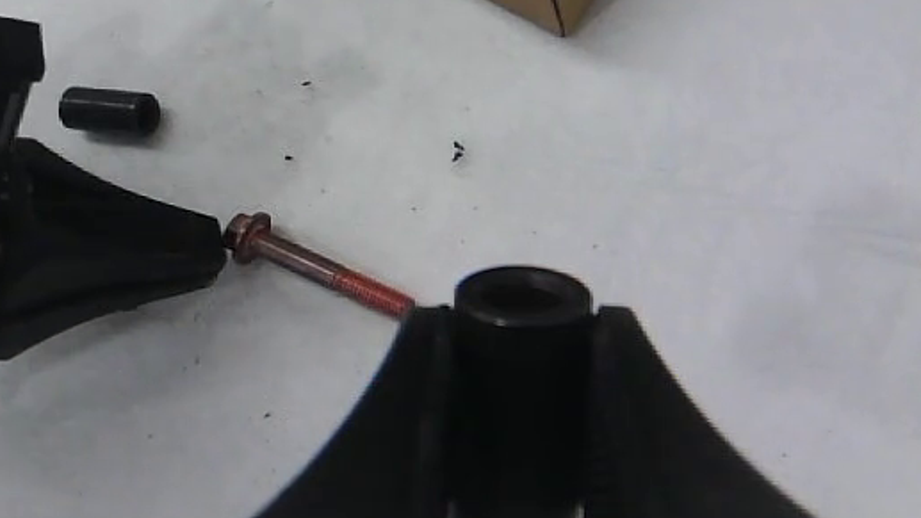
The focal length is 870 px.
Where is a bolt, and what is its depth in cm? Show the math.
Position in the image: (252, 237)
Edge pixels: (227, 228), (397, 290)
Apparent span = √((397 − 227)² + (290 − 228)²) = 181 px
Actual span ≈ 7.0 cm
Depth = focal length × actual span ÷ apparent span = 870 × 7.0 ÷ 181 = 33.6 cm
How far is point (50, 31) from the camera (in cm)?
38.5
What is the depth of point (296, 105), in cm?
35.2
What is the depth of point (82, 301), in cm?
28.6
